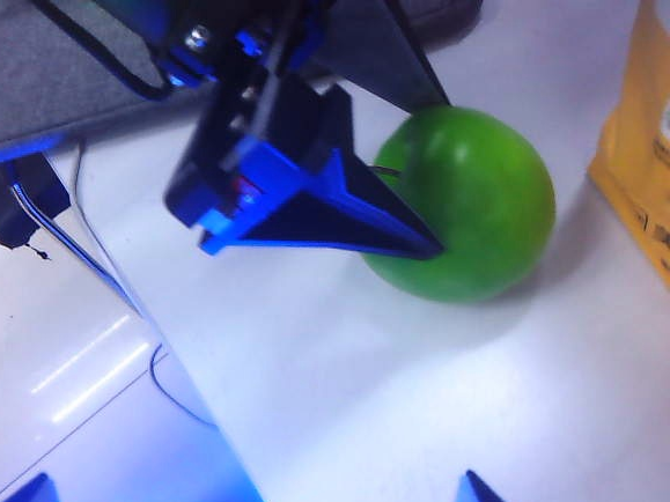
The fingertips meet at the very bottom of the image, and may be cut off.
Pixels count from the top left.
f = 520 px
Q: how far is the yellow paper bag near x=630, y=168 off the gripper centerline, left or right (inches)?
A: 5.3 to the right
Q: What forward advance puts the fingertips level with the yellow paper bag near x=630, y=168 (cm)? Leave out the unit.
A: 14.1
